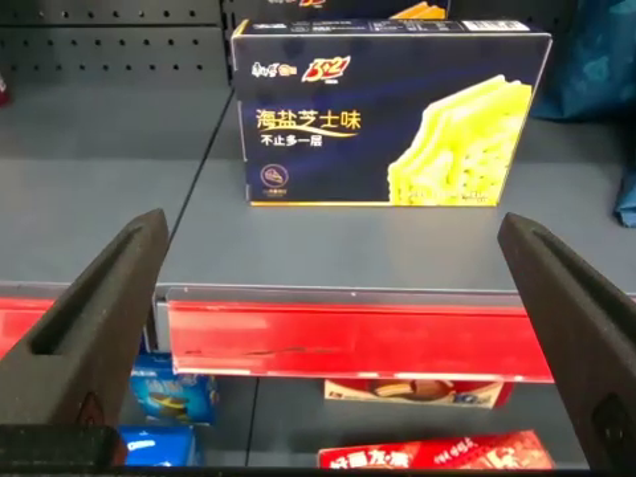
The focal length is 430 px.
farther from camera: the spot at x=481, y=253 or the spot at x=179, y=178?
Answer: The spot at x=179, y=178
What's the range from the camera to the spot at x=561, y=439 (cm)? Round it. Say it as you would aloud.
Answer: Sixty centimetres
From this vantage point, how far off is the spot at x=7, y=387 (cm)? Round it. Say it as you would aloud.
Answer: Seven centimetres
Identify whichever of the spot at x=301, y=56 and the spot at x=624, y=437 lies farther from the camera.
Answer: The spot at x=301, y=56
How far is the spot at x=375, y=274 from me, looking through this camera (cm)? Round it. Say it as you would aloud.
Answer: Twenty-five centimetres
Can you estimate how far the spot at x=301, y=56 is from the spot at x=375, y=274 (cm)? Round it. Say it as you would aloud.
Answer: Thirteen centimetres
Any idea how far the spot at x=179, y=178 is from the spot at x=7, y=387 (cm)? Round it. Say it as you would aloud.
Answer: Twenty-seven centimetres
